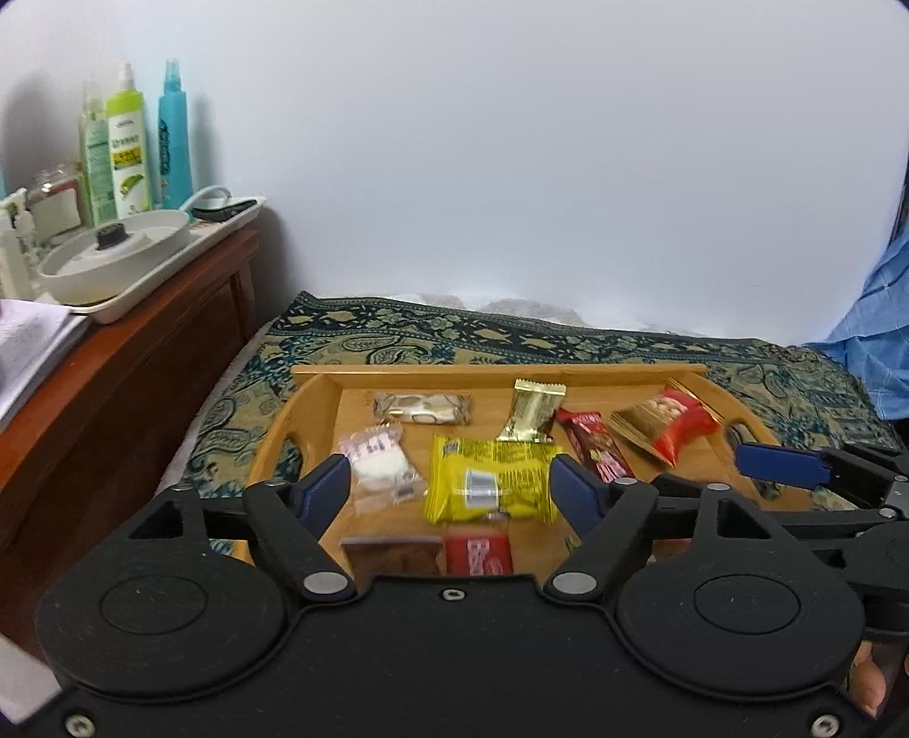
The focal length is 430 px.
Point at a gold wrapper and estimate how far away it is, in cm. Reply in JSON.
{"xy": [532, 412], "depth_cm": 29.9}
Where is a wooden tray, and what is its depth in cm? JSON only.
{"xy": [317, 398], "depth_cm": 30.5}
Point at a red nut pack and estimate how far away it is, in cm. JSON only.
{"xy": [665, 423], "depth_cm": 26.7}
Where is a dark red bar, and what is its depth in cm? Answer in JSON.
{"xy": [593, 452], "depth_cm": 26.8}
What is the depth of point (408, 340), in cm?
42.1
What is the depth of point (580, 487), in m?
0.115
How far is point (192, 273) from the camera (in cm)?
31.9
